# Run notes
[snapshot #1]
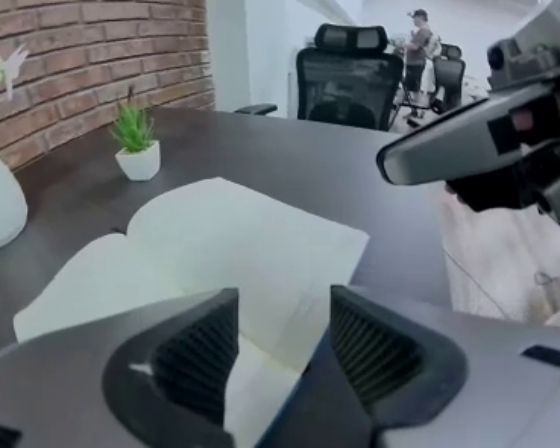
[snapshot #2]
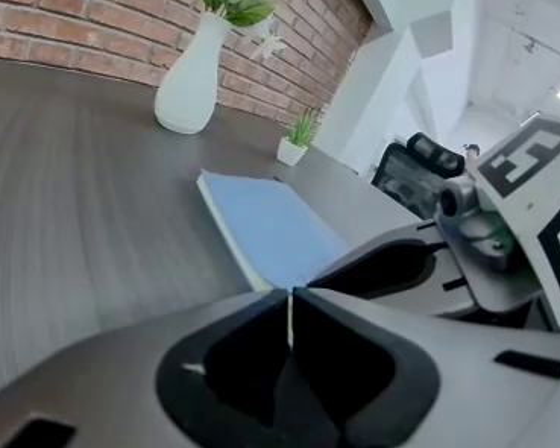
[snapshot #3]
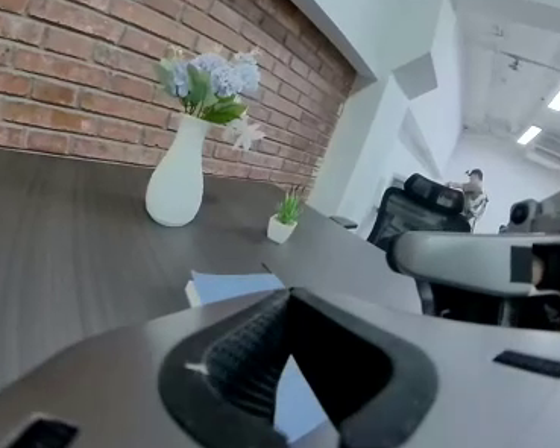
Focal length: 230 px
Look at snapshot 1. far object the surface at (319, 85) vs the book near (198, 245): surface at (319, 85)
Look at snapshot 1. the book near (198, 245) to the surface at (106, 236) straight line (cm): 11
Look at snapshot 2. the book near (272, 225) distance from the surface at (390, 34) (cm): 121
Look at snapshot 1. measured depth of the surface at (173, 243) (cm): 21
